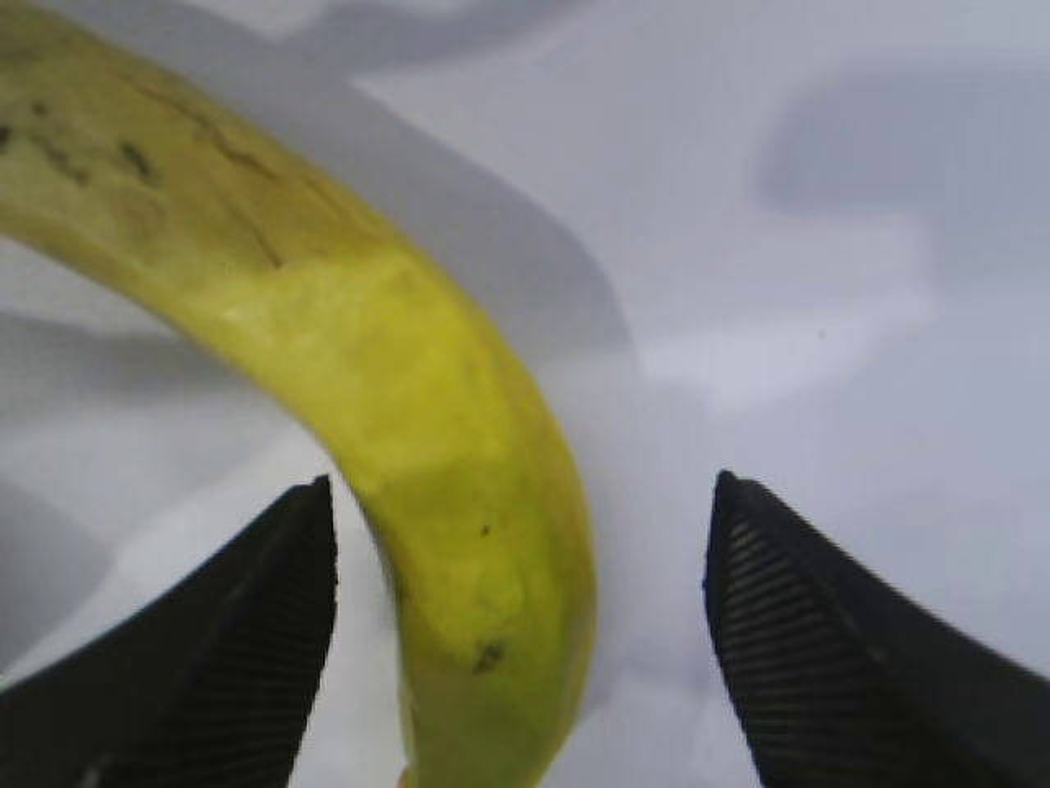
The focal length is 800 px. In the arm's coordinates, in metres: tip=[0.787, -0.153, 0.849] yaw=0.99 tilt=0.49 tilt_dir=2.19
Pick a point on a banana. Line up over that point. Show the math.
Banana: at (136, 181)
Going straight down, the gripper lands at: (520, 533)
Gap right in the picture ≈ -0.051 m
Gap up in the picture ≈ 0.048 m
Picture right, in the arm's axes = (cos(yaw), sin(yaw)) = (cos(0.99), sin(0.99)) = (0.549, 0.836)
Picture up, in the arm's axes = (-sin(yaw), cos(yaw)) = (-0.836, 0.549)
Move = gap right * picture right + gap up * picture up = -0.051 * (0.549, 0.836) + 0.048 * (-0.836, 0.549) = (-0.068, -0.016) m
Goal = tip + move = (0.787, -0.153) + (-0.068, -0.016) = (0.719, -0.169) m
Distance to move = sqrt((-0.068)^2 + (-0.016)^2) = 0.070 m
Lined up before moving (within 0.02 m)? 0.070 >= 0.02, so no
